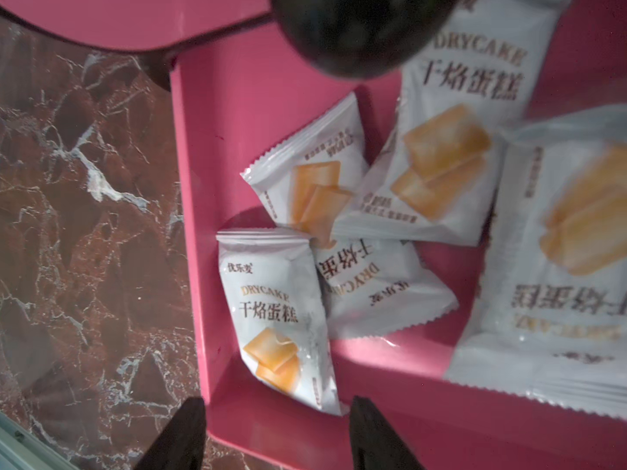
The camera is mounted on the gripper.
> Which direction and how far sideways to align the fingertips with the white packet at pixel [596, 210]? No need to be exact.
0.08 meters right
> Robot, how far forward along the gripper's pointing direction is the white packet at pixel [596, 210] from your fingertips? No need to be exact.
about 0.01 meters
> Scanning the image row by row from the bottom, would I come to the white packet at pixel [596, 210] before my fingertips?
no
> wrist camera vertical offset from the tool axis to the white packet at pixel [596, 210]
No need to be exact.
0.06 meters up
